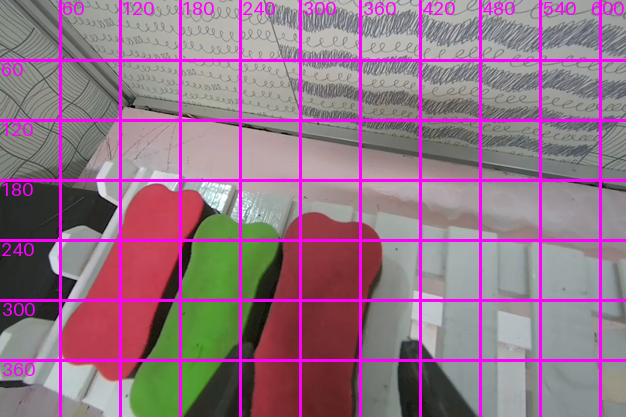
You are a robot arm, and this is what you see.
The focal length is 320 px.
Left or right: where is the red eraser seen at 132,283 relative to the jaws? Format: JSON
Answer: {"value": "left"}
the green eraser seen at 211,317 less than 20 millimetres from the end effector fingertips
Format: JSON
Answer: {"value": false}
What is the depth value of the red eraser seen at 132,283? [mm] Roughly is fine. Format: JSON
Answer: {"value_mm": 128}
